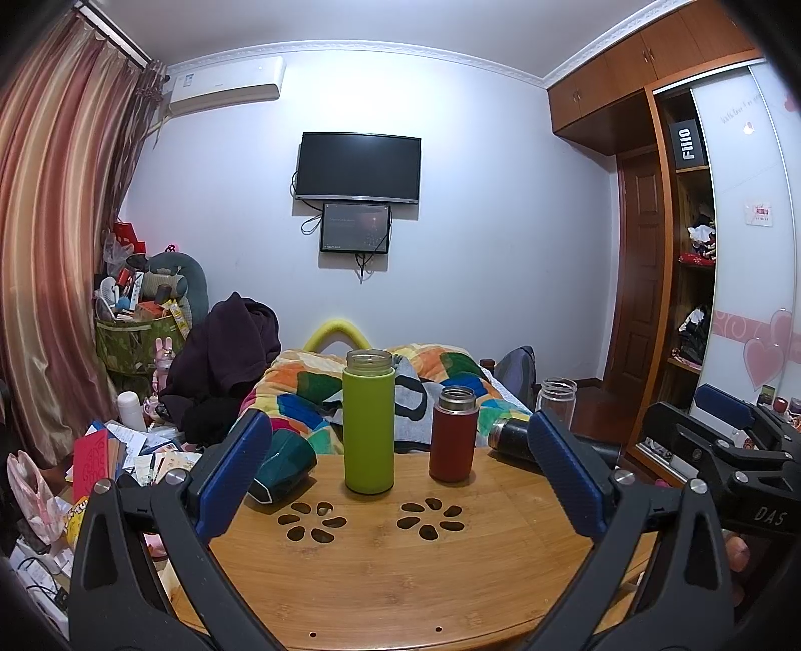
**How far apart, point to point, are the round wooden table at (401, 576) and the dark green cup at (283, 463) in centimeters? Round it. Say it as you would aloud.**
nineteen centimetres

**Depth estimate for the dark green cup at (283, 463), please. Answer in centimeters. Round it. Say it as you would aloud.**
thirty-two centimetres

**Find the real distance, not the image one, between the shorter red cup at (453, 436) and the black cup at (511, 438). Answer in centimeters. Round it. Say it as you would aloud.**
twelve centimetres

**depth from camera for the round wooden table
Answer in centimeters. Round it. Say it as you would aloud.**
twenty-two centimetres

**Find the true width of the tall green cup at (368, 426). Answer in centimeters. Round it. Say it as you would aloud.**
six centimetres

